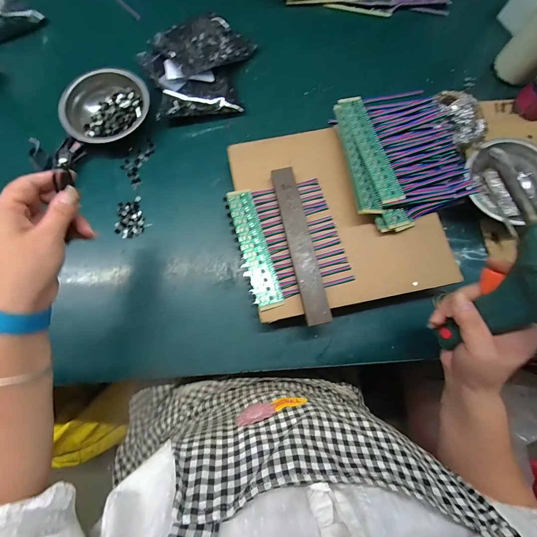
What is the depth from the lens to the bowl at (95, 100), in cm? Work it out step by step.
Edges: (57, 105), (150, 105)
Physical span across the line of sight ≈ 14.3 cm
Apparent span = 150 − 57 = 93 px
Focal length ≈ 290 px
Distance = focal length × physical span ÷ apparent span = 290 × 14.3 ÷ 93 = 44.6 cm
